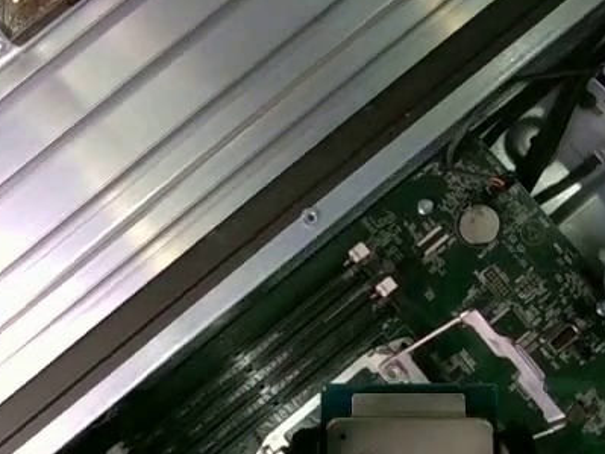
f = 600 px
The point at column 455, row 0 is at a depth of 33.1 cm.
The point at column 596, row 88 is at a depth of 29.0 cm.
Comparing how far the cpu cover near column 507, row 353 and the point at column 404, row 261 are from the camera, the nearer is the cpu cover near column 507, row 353.
In camera coordinates, the point at column 21, row 336 has a depth of 35.5 cm.
From the look of it, the point at column 255, row 15 is 34.5 cm from the camera.
